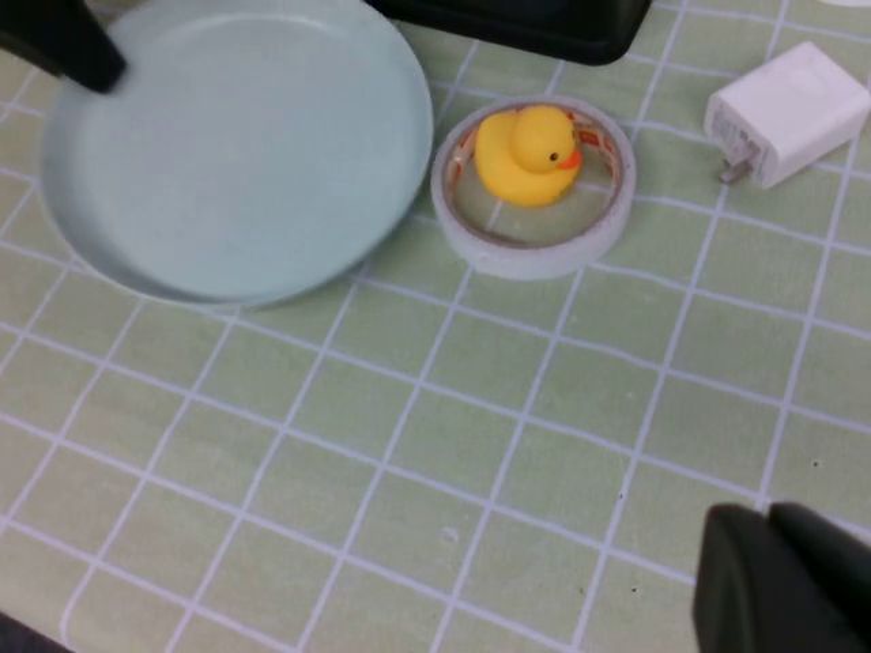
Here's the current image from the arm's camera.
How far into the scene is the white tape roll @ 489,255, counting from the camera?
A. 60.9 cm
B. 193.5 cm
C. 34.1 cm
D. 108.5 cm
C.
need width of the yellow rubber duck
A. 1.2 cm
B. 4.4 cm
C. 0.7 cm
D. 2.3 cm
B.
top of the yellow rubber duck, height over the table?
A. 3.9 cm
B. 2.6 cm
A.
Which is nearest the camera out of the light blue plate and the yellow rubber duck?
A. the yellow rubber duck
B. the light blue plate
A.
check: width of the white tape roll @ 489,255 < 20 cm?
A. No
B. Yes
B.
